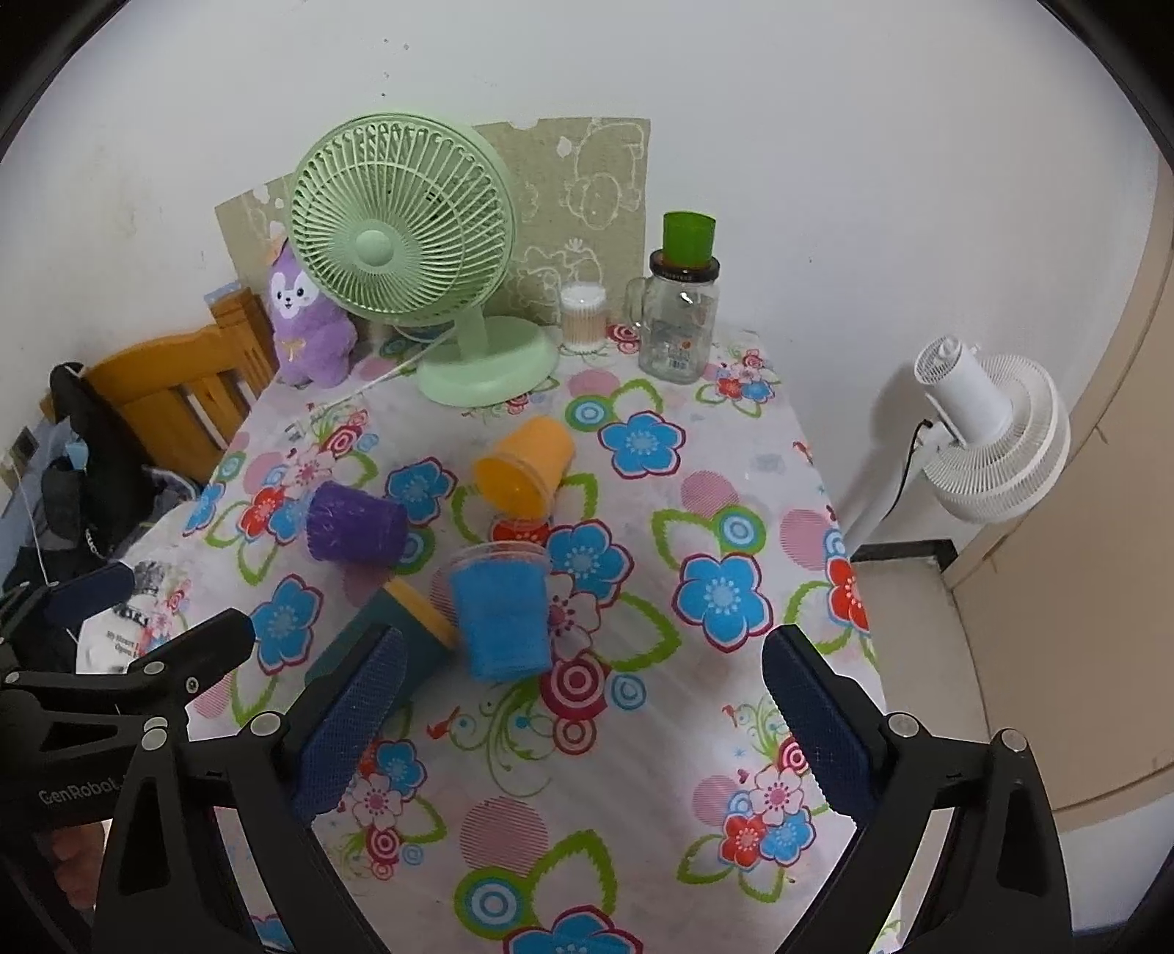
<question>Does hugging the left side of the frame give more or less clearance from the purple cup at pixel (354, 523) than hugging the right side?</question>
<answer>less</answer>
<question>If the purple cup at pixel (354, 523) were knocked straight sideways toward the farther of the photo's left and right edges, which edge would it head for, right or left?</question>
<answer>right</answer>
